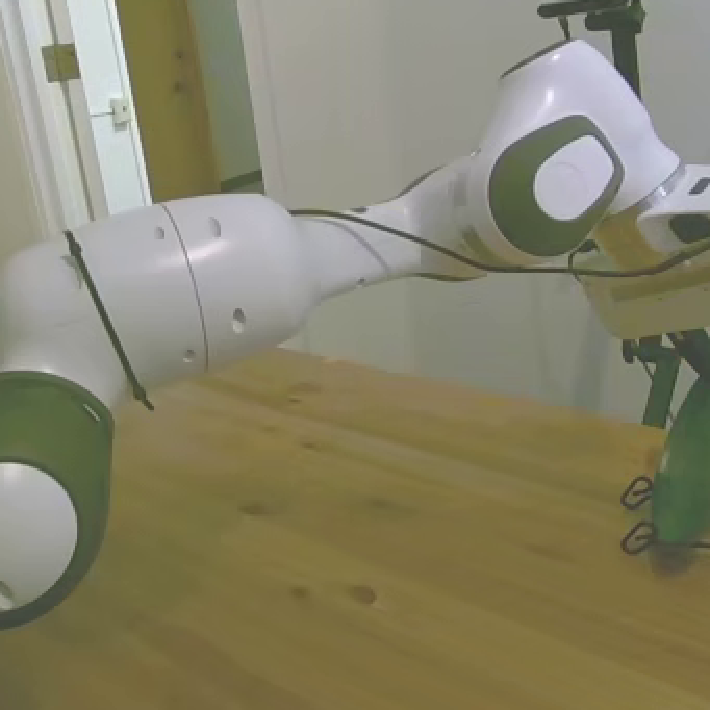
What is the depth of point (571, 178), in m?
0.553
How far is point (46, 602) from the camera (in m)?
0.386
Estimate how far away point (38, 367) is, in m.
0.434
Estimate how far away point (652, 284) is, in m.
0.654
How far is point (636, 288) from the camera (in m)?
0.670
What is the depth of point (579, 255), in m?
0.713
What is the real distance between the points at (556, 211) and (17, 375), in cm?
35.0
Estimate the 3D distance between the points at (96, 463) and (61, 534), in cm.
3.8
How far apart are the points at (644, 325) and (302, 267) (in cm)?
33.9
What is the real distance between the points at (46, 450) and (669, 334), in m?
0.512
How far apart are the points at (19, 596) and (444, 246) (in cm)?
37.5
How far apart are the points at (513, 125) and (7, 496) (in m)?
0.396
